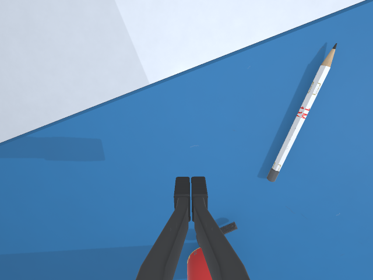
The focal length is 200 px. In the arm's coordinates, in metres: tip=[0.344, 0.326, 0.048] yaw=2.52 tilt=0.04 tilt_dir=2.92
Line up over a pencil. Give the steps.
Pencil: at (301, 115)
Where the gripper would land: (187, 155)
Gap right in the image ≈ 0.093 m
Gap up in the image ≈ 0.036 m
Image right, in the arm's axes = (cos(yaw), sin(yaw)) = (cos(2.52), sin(2.52)) = (-0.813, 0.582)
Image up, in the arm's axes = (-sin(yaw), cos(yaw)) = (-0.582, -0.813)
Move = gap right × image right + gap up × image up = 0.093 × (-0.813, 0.582) + 0.036 × (-0.582, -0.813) = (-0.097, 0.025) m
Goal = tip + move = (0.344, 0.326) + (-0.097, 0.025) = (0.247, 0.351) m
Distance to move = √((-0.097)² + 0.025²) = 0.100 m
Lined up to begin with (within 0.02 m)? 0.100 ≥ 0.02, so no
